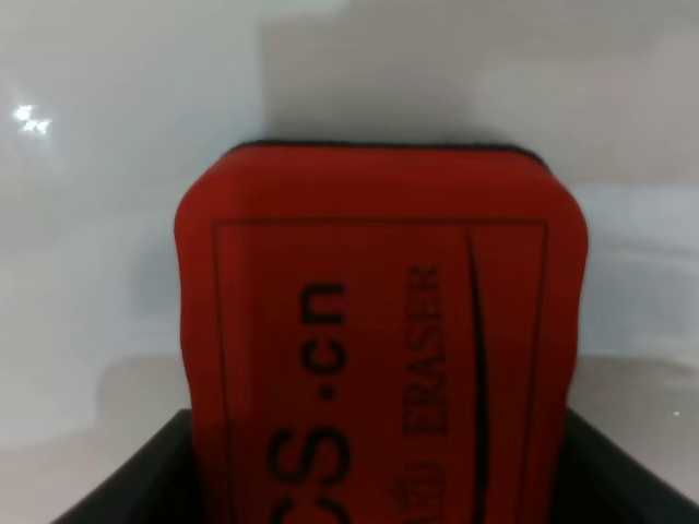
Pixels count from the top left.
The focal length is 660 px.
is the point at [75, 250] more distant from the lens than the eraser at [382, 340]
(Y/N)

Y

What's the camera depth reading for the point at [564, 133] (centimeters)?

9.8

Give me the range from the camera to the point at [203, 406]. Answer in centimeters.

9.1

How far does the point at [258, 492] lie from the point of view of this shot (centimeters)?

9.3

What's the camera's distance to the point at [249, 429] (centimeters)?

9.1

